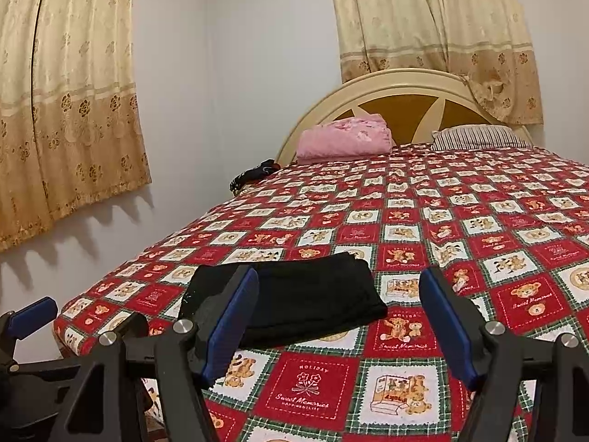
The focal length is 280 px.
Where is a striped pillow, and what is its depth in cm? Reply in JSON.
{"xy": [462, 136], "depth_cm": 155.6}
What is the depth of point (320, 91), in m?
1.998
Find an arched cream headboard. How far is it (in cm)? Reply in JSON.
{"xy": [419, 103], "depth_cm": 181.1}
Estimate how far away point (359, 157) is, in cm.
159.9
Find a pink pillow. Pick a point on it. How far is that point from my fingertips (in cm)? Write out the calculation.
Where the fingertips would meet: at (339, 272), depth: about 12.9 cm
Pink pillow: at (357, 136), depth: about 161.8 cm
Forward = object depth - fingertip depth = 161.8 - 12.9 = 148.9 cm
Right of the fingertips: about 12.1 cm
Down from the fingertips: about -37.8 cm
Straight-line distance = sqrt(forward^2 + right^2 + down^2) = sqrt(148.9^2 + 12.1^2 + (-37.8)^2) = 154.1 cm
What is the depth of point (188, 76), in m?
1.805
